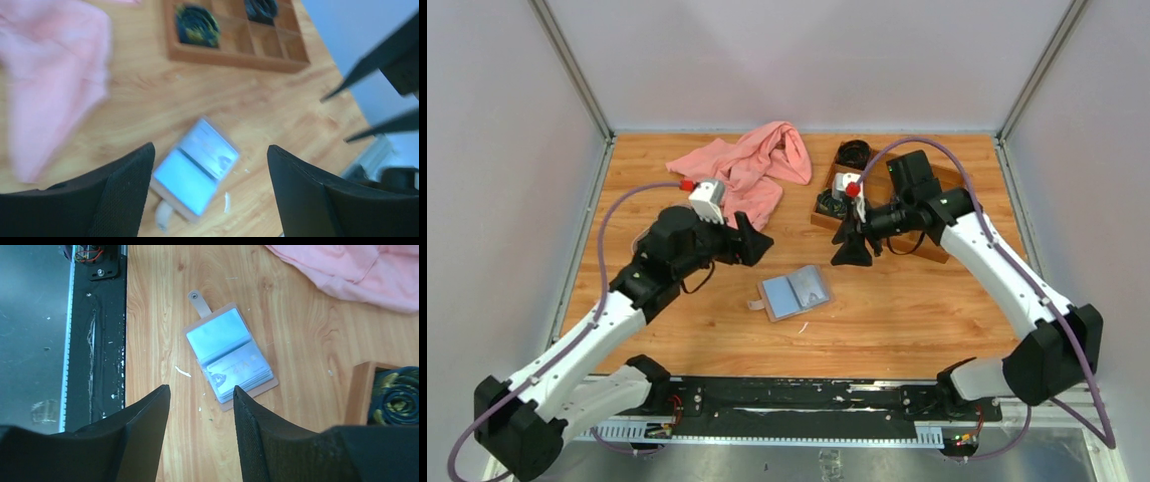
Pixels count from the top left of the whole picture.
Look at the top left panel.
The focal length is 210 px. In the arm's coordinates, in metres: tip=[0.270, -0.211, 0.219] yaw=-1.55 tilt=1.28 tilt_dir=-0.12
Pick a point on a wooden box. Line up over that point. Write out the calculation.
Wooden box: at (232, 53)
Spot straight below the gripper: (153, 177)
Gap right in the picture ≈ 0.110 m
Gap up in the picture ≈ 0.233 m
Picture right, in the arm's axes = (cos(yaw), sin(yaw)) = (cos(-1.55), sin(-1.55)) = (0.021, -1.000)
Picture up, in the arm's axes = (-sin(yaw), cos(yaw)) = (1.000, 0.021)
Move = gap right * picture right + gap up * picture up = 0.110 * (0.021, -1.000) + 0.233 * (1.000, 0.021) = (0.235, -0.105) m
Target = tip + move = (0.270, -0.211) + (0.235, -0.105) = (0.505, -0.316) m
Distance to move = sqrt(0.235^2 + (-0.105)^2) = 0.257 m
Lined up before the move (within 0.02 m)? 0.257 >= 0.02, so no
